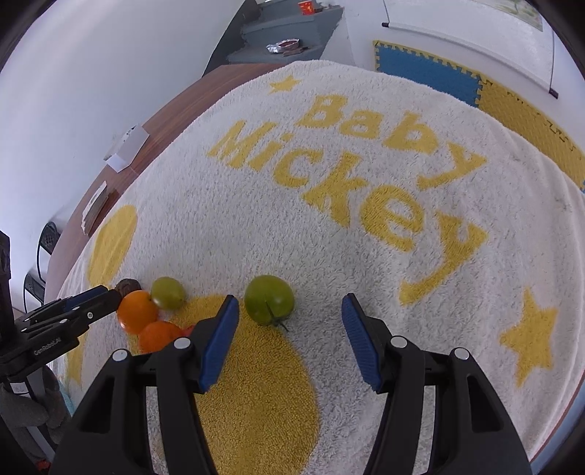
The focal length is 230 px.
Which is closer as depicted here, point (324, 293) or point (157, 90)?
point (324, 293)

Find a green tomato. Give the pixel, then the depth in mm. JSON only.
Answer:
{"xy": [270, 300], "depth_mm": 117}

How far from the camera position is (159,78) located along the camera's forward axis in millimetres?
1157

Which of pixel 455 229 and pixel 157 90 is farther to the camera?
pixel 157 90

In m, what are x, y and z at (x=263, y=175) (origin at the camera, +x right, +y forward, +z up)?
(-0.024, 0.197, 0.059)

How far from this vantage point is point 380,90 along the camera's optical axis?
206 millimetres

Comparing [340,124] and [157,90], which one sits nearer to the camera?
[340,124]

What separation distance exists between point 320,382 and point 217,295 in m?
0.095

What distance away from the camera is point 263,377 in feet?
0.393

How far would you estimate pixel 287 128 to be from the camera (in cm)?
22.1

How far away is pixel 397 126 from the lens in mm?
173

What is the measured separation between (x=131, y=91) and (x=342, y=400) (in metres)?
1.995

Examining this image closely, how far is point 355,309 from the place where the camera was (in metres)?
0.098

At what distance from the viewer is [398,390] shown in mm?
51

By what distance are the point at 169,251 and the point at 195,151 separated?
15.0 cm

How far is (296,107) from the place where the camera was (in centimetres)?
23.7

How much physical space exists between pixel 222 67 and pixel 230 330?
29.19 inches

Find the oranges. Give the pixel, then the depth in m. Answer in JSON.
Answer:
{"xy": [137, 311], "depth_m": 0.143}

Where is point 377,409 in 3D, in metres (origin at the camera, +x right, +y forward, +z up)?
(0.047, 0.091, -0.092)
